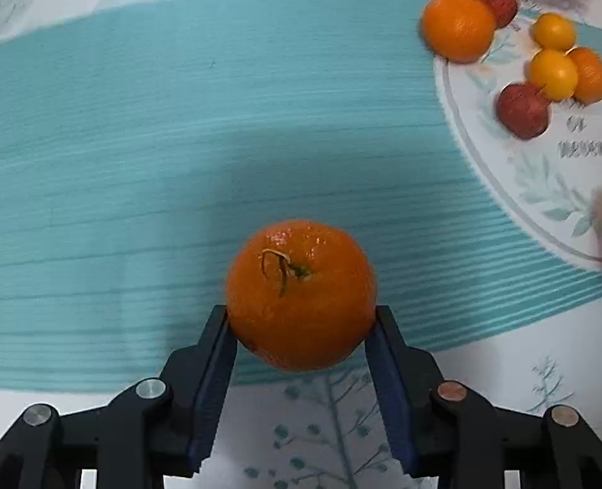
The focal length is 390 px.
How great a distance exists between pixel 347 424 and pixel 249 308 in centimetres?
8.1

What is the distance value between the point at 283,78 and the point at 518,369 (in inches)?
7.38

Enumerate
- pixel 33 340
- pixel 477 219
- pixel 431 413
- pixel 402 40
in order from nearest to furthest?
pixel 431 413 < pixel 33 340 < pixel 477 219 < pixel 402 40

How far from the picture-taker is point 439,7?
0.594 feet

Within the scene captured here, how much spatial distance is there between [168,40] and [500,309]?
22.8 centimetres

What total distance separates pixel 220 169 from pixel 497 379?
0.524 feet

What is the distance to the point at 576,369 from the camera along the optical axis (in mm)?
157

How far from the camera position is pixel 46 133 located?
0.561ft

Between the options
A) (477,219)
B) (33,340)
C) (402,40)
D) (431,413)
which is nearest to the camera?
(431,413)

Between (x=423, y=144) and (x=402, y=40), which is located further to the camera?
(x=402, y=40)

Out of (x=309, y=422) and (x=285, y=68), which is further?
(x=285, y=68)

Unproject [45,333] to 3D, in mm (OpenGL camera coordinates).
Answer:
(-113, -41, -143)

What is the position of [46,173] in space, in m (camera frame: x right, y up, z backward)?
(-0.129, 0.034, -0.165)

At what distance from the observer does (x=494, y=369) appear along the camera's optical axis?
15.5 cm

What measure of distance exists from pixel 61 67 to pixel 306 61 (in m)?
0.149

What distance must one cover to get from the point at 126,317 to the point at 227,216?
6.2 cm

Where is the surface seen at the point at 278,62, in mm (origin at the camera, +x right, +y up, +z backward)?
(-12, 98, -194)

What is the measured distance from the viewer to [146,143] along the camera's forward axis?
17.4 centimetres

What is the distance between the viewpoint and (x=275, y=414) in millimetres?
144

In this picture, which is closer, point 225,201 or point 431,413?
point 431,413

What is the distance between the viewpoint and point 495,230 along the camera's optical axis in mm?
176

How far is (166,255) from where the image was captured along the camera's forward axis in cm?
15.9

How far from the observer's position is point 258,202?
17.0 centimetres
